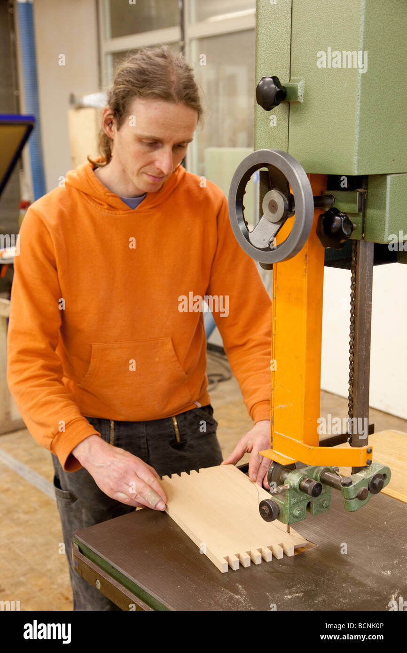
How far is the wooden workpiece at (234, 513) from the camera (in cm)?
123.6
